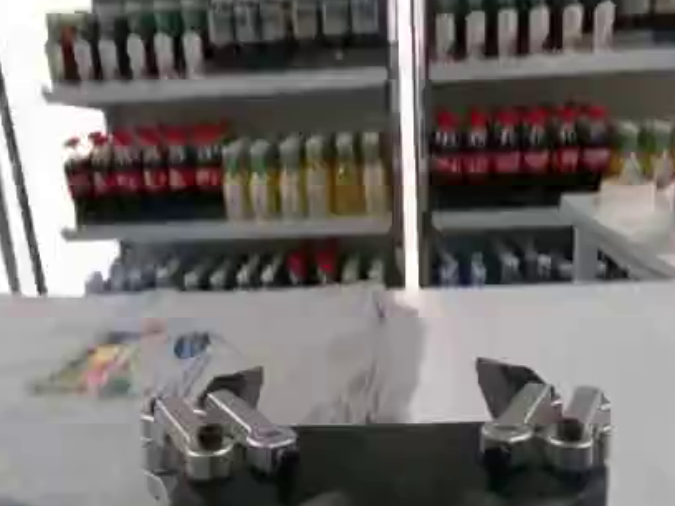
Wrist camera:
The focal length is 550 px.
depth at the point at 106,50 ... 1.41 m.
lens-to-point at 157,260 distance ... 1.56 m.
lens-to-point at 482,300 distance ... 0.61 m.
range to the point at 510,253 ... 1.44 m.
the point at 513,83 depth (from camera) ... 1.53 m.
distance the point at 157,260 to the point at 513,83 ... 1.12 m.
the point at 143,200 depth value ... 1.49 m.
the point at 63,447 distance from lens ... 0.38 m.
